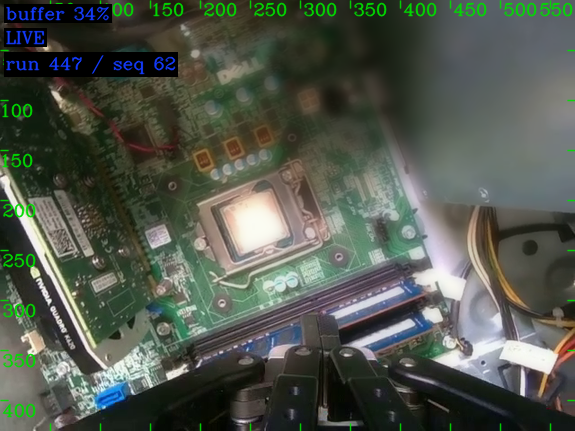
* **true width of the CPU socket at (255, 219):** 5.1 cm
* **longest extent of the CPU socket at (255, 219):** 7.3 cm
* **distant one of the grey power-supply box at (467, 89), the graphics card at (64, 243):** the graphics card
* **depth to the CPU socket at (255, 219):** 20.4 cm
